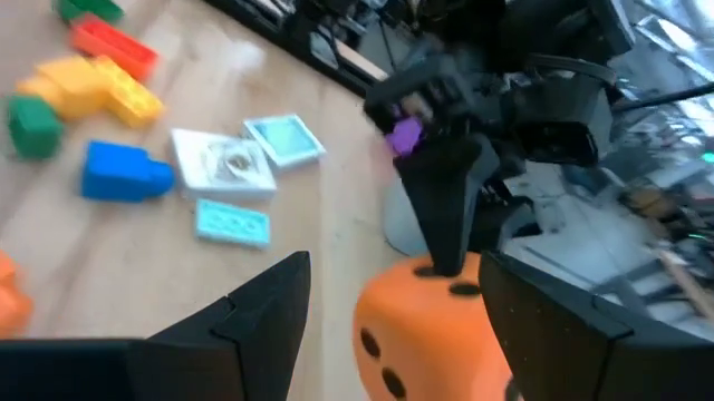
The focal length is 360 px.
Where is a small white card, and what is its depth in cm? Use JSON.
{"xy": [293, 148], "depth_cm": 42.5}
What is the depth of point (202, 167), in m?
0.33
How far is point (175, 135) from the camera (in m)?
0.33
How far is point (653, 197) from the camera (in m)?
3.66
